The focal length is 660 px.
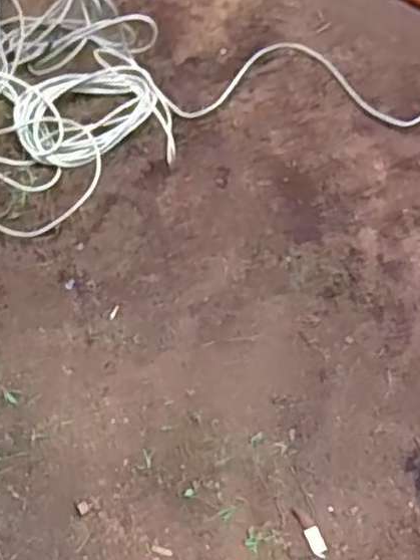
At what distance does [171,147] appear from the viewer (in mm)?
1595

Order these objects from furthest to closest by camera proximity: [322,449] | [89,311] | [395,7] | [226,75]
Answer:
[395,7] > [226,75] > [89,311] > [322,449]

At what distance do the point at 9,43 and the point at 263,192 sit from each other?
72.4 cm

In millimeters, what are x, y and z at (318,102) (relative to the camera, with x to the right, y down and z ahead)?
(259, -421, 1716)

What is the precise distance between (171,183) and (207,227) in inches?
5.61

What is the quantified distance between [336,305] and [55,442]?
25.77 inches

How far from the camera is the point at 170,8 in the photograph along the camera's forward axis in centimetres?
182.9

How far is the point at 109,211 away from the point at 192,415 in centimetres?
52.3

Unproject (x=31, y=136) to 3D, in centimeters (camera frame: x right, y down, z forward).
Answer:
(-41.7, -32.4, 157.8)

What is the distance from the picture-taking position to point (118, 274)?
1459 mm

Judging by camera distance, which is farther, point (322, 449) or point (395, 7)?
point (395, 7)

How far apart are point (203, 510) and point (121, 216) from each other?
26.95 inches

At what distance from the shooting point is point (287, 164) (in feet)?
5.316

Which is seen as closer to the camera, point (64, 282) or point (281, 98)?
point (64, 282)

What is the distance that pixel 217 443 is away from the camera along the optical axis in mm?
1288

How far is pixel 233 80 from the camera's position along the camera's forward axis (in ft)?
5.408

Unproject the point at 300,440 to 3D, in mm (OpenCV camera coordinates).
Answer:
(178, 320, 1296)

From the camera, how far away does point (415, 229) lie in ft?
5.056

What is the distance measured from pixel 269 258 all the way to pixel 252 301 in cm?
10.8

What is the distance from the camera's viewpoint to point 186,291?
56.67 inches

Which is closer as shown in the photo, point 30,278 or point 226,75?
point 30,278

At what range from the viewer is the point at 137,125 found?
1.622 m

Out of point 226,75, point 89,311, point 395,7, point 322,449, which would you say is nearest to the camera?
point 322,449
